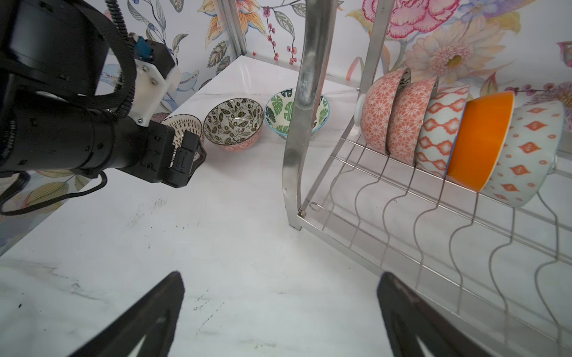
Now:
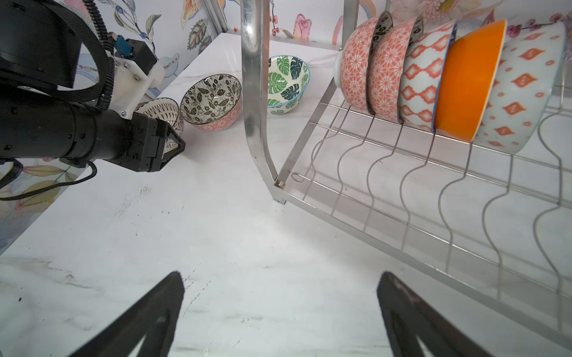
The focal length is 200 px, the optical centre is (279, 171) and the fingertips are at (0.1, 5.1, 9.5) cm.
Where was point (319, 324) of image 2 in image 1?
[331, 354]
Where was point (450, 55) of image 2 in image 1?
[465, 116]
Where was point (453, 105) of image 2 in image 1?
[465, 158]
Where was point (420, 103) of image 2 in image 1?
[435, 153]
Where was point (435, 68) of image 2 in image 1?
[452, 126]
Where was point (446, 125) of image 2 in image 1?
[456, 174]
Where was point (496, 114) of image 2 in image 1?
[504, 172]
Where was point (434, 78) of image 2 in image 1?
[451, 135]
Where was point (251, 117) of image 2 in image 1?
[294, 151]
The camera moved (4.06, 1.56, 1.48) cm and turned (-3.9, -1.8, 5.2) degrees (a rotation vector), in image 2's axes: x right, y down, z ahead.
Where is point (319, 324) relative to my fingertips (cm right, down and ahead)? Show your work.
Same point in image 1: (331, 354)
Lens distortion: small
Corrected for the turn = (331, 354) rotated by (3.9, 1.8, -5.2) degrees = (350, 327)
Parallax in x = 350 - 319 = 31 px
Pixels from centre = 350 - 279 = 71 px
Depth = (focal length * move right - pixels from centre * move ahead) / parallax = (200 * 4.06 - 71 * 1.48) / 31 = (812 - 105.08) / 31 = 706.92 / 31 = 22.8 cm
Right of the camera ≈ 4.6 cm
Down from the camera ≈ 16.3 cm
From the fingertips = (right, down, depth) - fingertips = (4.6, 16.3, 22.8) - (0.1, 5.1, 9.5) = (4.5, 11.2, 13.3) cm
Is that point where the fingertips would close? no
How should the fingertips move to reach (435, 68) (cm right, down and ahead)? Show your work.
Same point in image 1: (452, 126)
Lens distortion: small
Corrected for the turn = (452, 126) rotated by (3.9, 1.8, -5.2) degrees = (461, 93)
Parallax in x = 461 - 435 = 26 px
Pixels from centre = 461 - 279 = 182 px
Depth = (focal length * move right - pixels from centre * move ahead) / parallax = (200 * 4.06 - 182 * 1.48) / 26 = (812 - 269.36) / 26 = 542.64 / 26 = 20.9 cm
Right of the camera ≈ 16.4 cm
Down from the camera ≈ -10.1 cm
From the fingertips = (right, down, depth) - fingertips = (16.4, -10.1, 20.9) - (0.1, 5.1, 9.5) = (16.3, -15.2, 11.4) cm
Is that point where the fingertips would close? no
